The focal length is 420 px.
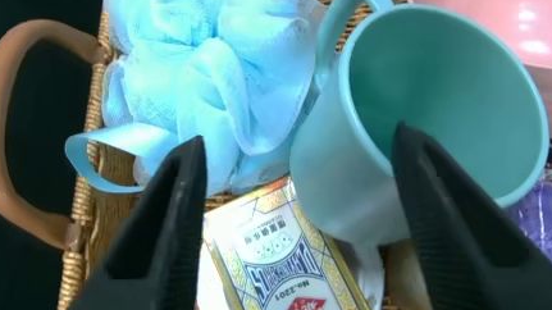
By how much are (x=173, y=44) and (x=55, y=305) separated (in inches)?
7.56

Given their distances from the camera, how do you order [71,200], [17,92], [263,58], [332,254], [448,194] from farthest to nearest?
[17,92] > [71,200] > [332,254] > [263,58] > [448,194]

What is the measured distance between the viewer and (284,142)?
0.695 feet

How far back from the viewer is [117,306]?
0.068 metres

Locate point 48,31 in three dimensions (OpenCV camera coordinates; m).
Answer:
(-0.118, -0.064, 0.211)

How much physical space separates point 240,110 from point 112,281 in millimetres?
119

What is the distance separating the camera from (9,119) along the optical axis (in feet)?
1.030

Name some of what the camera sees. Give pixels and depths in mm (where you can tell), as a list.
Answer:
- teal mug (427, 110)
- blue bath puff (196, 46): 202 mm
- card box (292, 283): 208 mm

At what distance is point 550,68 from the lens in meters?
0.184

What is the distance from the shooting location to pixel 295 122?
20.6 cm

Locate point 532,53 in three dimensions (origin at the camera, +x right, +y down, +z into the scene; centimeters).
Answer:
(16.9, -6.7, 27.6)

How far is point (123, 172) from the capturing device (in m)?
0.252

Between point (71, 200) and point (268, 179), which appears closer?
point (268, 179)

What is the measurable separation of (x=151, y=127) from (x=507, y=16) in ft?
0.823

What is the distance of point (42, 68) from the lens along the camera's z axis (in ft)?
1.077

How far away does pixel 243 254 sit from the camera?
213 mm

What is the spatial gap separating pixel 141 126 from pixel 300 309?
11.9 cm

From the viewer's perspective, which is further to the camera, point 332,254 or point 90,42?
point 90,42
